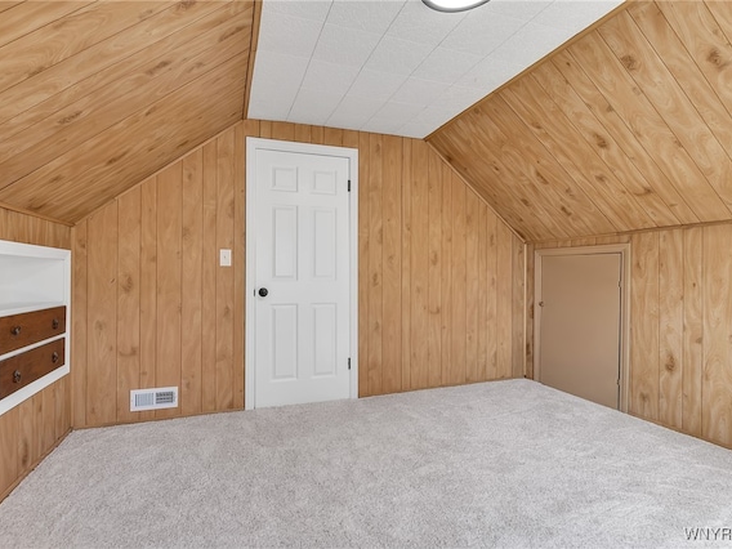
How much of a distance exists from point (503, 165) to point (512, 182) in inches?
7.0

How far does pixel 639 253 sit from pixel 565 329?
2.82 ft

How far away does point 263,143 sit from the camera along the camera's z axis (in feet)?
9.42

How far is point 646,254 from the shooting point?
2799mm

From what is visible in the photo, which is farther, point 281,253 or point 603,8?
point 281,253

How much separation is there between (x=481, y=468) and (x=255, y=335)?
66.1 inches

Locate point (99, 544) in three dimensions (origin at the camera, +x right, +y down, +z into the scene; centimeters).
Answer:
(-96, 97, 139)

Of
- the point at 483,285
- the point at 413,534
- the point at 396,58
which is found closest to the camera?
the point at 413,534

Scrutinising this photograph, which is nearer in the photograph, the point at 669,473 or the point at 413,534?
the point at 413,534

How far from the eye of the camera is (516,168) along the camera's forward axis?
302 centimetres

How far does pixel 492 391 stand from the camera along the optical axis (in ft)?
10.9

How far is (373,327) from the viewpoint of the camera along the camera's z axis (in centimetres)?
320

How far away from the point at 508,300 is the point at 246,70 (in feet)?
9.37

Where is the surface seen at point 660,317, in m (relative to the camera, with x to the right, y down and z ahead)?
(1.92, 0.28, 2.70)

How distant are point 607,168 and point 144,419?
3.35 meters

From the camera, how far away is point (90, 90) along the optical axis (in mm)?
1437

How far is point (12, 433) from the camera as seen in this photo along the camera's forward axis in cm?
169

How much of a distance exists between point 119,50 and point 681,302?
3.22 m

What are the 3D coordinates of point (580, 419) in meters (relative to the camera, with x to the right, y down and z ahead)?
(1.41, 0.95, 2.70)

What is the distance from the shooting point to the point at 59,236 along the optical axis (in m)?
2.24

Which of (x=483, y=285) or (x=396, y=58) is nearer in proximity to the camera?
(x=396, y=58)

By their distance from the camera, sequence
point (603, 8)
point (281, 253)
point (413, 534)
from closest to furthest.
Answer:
point (413, 534)
point (603, 8)
point (281, 253)

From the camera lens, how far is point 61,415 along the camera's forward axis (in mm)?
2240
